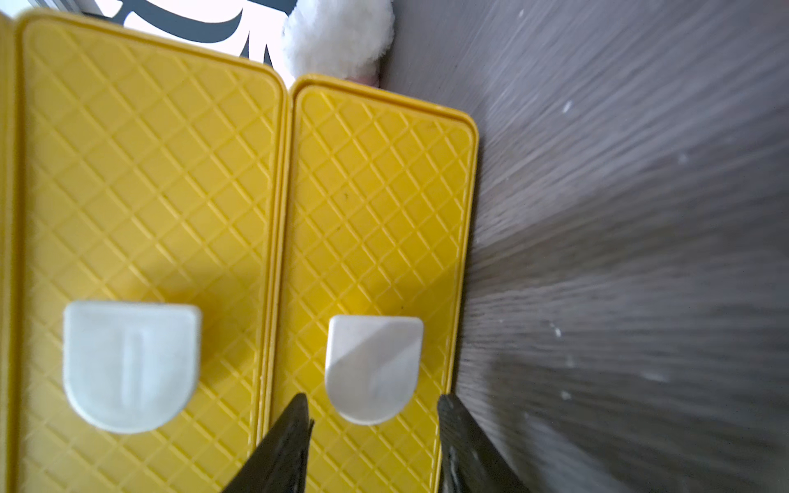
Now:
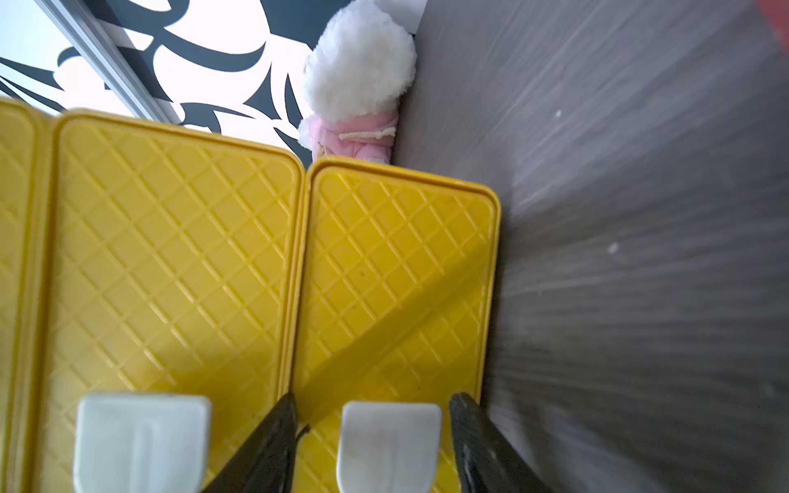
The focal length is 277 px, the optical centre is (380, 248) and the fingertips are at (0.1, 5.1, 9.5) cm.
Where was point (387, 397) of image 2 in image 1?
[371, 312]
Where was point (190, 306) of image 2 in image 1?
[174, 222]
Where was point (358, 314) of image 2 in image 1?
[343, 235]
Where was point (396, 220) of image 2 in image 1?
[379, 143]
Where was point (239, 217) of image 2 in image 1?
[221, 133]
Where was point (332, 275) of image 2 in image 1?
[316, 195]
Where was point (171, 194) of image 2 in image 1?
[149, 106]
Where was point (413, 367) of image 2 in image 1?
[396, 287]
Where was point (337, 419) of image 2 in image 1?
[324, 335]
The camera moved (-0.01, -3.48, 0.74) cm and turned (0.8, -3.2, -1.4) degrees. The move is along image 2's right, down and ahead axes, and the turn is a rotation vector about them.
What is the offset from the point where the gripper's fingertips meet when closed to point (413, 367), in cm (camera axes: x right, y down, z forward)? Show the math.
Match in image 1: (396, 287)
Lens distortion: small, but non-square pixels can throw off triangulation
Estimated depth ≈ 10.3 cm
Right of the camera ≈ 1.2 cm
Down from the camera ≈ 4.1 cm
Offset = (right, down, depth) − fingertips = (1.2, 4.1, 10.3) − (0.1, 5.1, 9.5) = (1.1, -1.0, 0.8) cm
Would closing now pinch that exact spot? maybe
